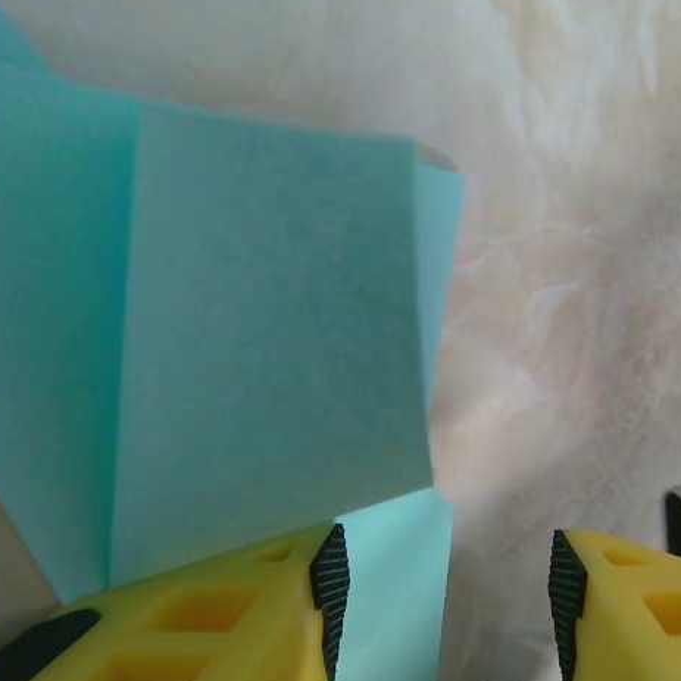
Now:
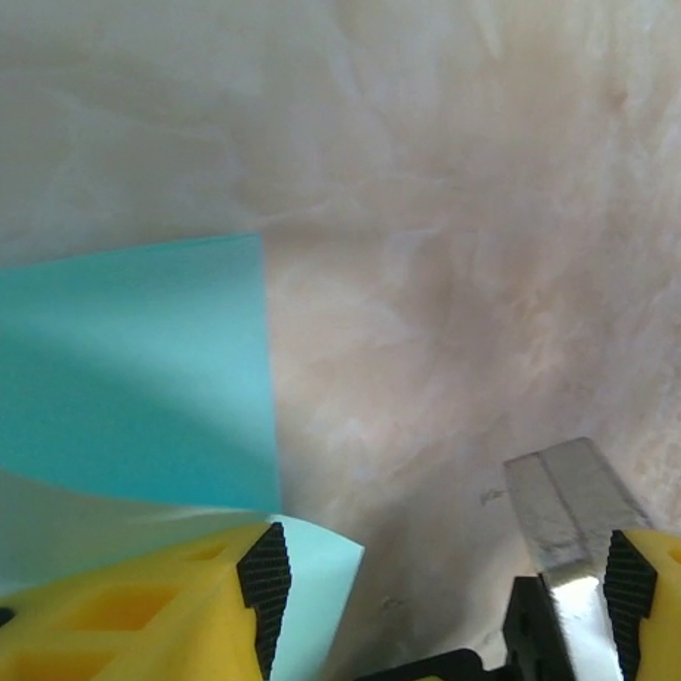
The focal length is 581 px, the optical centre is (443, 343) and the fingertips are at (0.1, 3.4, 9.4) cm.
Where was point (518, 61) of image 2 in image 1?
[669, 97]
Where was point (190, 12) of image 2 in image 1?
[382, 41]
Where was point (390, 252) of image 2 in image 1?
[534, 310]
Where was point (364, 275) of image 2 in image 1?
[507, 335]
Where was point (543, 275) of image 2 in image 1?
[662, 328]
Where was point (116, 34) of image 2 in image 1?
[307, 63]
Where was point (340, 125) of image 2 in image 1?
[505, 170]
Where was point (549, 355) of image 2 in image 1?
[654, 413]
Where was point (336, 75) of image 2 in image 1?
[508, 114]
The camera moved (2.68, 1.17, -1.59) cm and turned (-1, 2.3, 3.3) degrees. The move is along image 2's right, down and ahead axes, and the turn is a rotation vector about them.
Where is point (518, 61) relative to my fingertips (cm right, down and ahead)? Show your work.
In image 1: (669, 97)
Lens distortion: small
With the camera's turn undone = (669, 97) rotated by (1, -2.3, -3.3) degrees = (630, 77)
Parallax in x = 630 - 518 = 112 px
Pixels from centre = 630 - 443 = 187 px
Depth = (focal length * move right - pixels from centre * move ahead) / parallax = (581 * 2.68 - 187 * (-1.59)) / 112 = (1557.08 - (-297.33)) / 112 = 1854.41 / 112 = 16.6 cm
Right of the camera = (x - centre x) * depth / focal length = (518 - 443) * 16.6 / 581 = 2.1 cm
Down from the camera = (y - centre y) * depth / focal length = (61 - 343) * 16.6 / 581 = -8.1 cm
Offset = (right, down, depth) - fingertips = (2.1, -8.1, 16.6) - (0.1, 3.4, 9.4) = (2.0, -11.5, 7.2) cm
Would closing now pinch that exact spot? no
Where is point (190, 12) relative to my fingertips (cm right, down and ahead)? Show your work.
In image 1: (382, 41)
Lens distortion: small
With the camera's turn undone = (382, 41) rotated by (1, -2.3, -3.3) degrees = (340, 31)
Parallax in x = 340 - 190 = 150 px
Pixels from centre = 340 - 443 = -103 px
Depth = (focal length * move right - pixels from centre * move ahead) / parallax = (581 * 2.68 - (-103) * (-1.59)) / 150 = (1557.08 - 163.77) / 150 = 1393.31 / 150 = 9.3 cm
Right of the camera = (x - centre x) * depth / focal length = (190 - 443) * 9.3 / 581 = -4.0 cm
Down from the camera = (y - centre y) * depth / focal length = (12 - 343) * 9.3 / 581 = -5.3 cm
Offset = (right, down, depth) - fingertips = (-4.0, -5.3, 9.3) - (0.1, 3.4, 9.4) = (-4.1, -8.7, -0.1) cm
Would closing now pinch that exact spot? no
